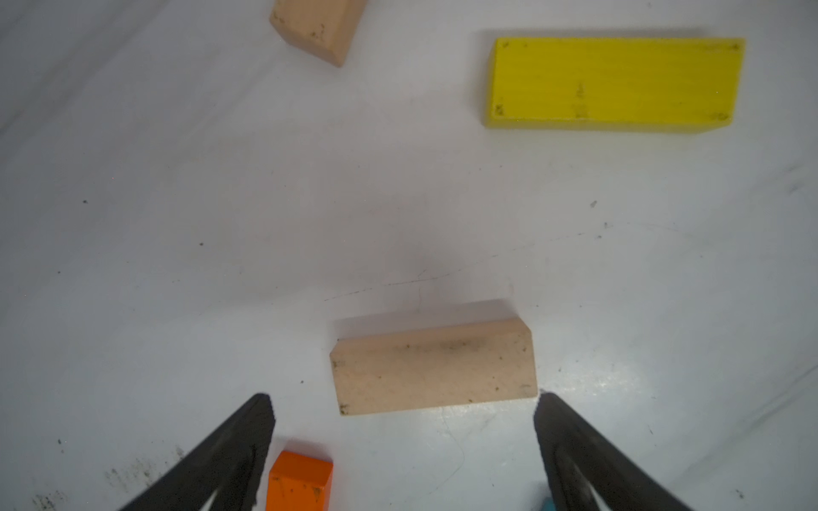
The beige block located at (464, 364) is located 4 centimetres from the end effector's fingertips.
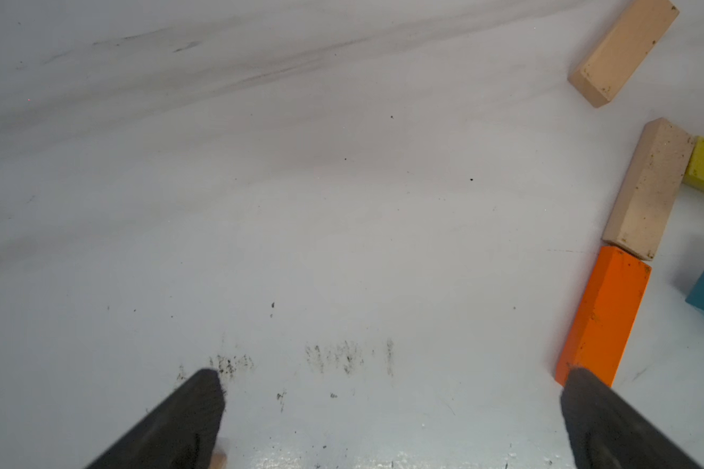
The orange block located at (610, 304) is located 19 centimetres from the end effector's fingertips.
